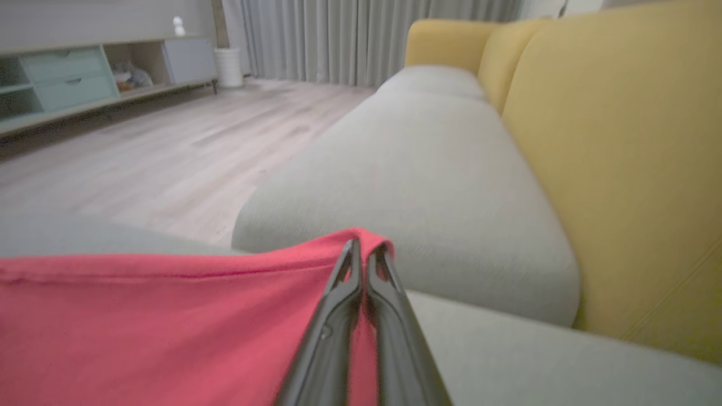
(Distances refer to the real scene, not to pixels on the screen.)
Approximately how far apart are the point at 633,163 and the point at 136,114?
279.2 cm

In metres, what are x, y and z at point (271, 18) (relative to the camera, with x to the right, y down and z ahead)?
(-1.049, -2.401, 3.157)

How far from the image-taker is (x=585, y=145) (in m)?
0.49

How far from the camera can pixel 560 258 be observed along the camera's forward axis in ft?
1.27

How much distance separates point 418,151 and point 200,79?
2.67m

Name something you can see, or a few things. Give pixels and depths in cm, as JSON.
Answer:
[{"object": "wooden floor", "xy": [141, 152], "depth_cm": 149.0}]

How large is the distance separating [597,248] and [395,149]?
0.40 meters

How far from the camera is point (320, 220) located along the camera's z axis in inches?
16.73

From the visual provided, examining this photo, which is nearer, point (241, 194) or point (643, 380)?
point (643, 380)

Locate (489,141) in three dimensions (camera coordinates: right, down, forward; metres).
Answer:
(0.328, -0.217, 0.711)

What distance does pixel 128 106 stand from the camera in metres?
2.25

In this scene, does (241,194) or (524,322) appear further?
(241,194)

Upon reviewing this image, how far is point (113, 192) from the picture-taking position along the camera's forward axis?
113.6cm

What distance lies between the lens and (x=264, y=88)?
9.808 feet

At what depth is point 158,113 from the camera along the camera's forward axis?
82.26 inches

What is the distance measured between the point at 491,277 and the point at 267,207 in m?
0.35

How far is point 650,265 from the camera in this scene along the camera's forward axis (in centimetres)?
31.5

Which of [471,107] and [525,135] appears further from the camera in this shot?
[471,107]
